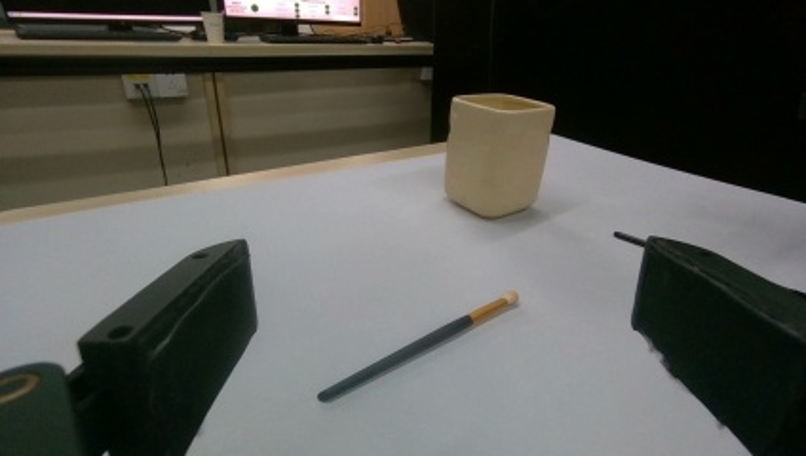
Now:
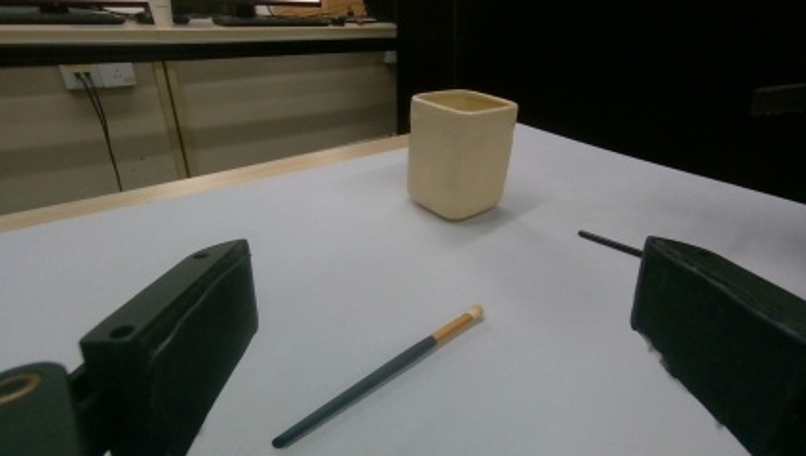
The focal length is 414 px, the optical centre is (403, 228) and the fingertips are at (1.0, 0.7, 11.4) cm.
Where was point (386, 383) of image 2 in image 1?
[424, 354]
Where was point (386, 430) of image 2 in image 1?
[424, 394]
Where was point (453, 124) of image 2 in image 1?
[492, 122]
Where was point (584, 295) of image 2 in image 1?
[618, 289]
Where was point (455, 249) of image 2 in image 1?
[489, 244]
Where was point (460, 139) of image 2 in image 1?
[499, 137]
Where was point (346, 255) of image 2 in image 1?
[384, 244]
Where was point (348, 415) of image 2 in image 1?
[389, 378]
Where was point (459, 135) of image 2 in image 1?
[498, 133]
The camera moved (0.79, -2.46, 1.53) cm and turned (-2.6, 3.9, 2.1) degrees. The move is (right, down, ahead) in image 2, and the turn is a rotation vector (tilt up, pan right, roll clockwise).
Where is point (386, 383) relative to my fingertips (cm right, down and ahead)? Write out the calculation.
In image 1: (424, 354)
Lens distortion: small
Without the rotation = (424, 354) rotated by (2.6, -3.9, -2.1) degrees = (400, 333)
Disparity in y = 333 − 383 = -50 px
Pixels from centre = 333 − 228 = 105 px
Depth = (focal length × move down − pixels from centre × move ahead) ÷ disparity = (414 × (-2.46) − 105 × 1.53) ÷ (-50) = (-1018.44 − 160.65) ÷ (-50) = -1179.09 ÷ (-50) = 23.6 cm
Right of the camera = (x − centre x) × depth ÷ focal length = (386 − 403) × 23.6 ÷ 414 = -1.0 cm
Down from the camera = (y − centre y) × depth ÷ focal length = (383 − 228) × 23.6 ÷ 414 = 8.8 cm
Offset = (right, down, depth) − fingertips = (-1.0, 8.8, 23.6) − (1.0, 0.7, 11.4) = (-2.0, 8.1, 12.2) cm
If I closed now, would that point be between the fingertips? no
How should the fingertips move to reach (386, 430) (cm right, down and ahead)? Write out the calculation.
In image 1: (424, 394)
Lens distortion: small
Without the rotation = (424, 394) rotated by (2.6, -3.9, -2.1) degrees = (401, 372)
Disparity in y = 372 − 430 = -58 px
Pixels from centre = 372 − 228 = 144 px
Depth = (focal length × move down − pixels from centre × move ahead) ÷ disparity = (414 × (-2.46) − 144 × 1.53) ÷ (-58) = (-1018.44 − 220.32) ÷ (-58) = -1238.76 ÷ (-58) = 21.4 cm
Right of the camera = (x − centre x) × depth ÷ focal length = (386 − 403) × 21.4 ÷ 414 = -0.9 cm
Down from the camera = (y − centre y) × depth ÷ focal length = (430 − 228) × 21.4 ÷ 414 = 10.4 cm
Offset = (right, down, depth) − fingertips = (-0.9, 10.4, 21.4) − (1.0, 0.7, 11.4) = (-1.9, 9.7, 10.0) cm
If I closed now, would that point be between the fingertips? no
